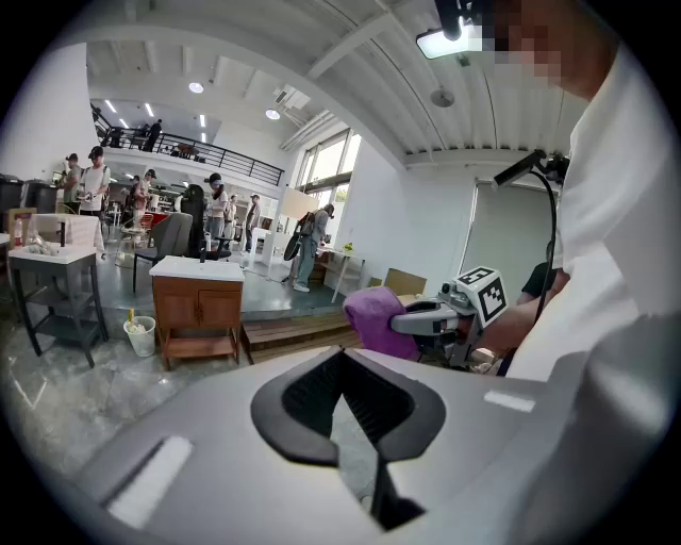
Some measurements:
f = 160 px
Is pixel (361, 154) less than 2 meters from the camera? no
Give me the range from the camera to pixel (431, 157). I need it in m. 2.135 meters
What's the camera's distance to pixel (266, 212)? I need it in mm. 5334 millimeters
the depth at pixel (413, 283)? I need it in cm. 240.5 centimeters
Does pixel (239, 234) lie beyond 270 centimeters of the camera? yes
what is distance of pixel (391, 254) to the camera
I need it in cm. 273.3 centimeters
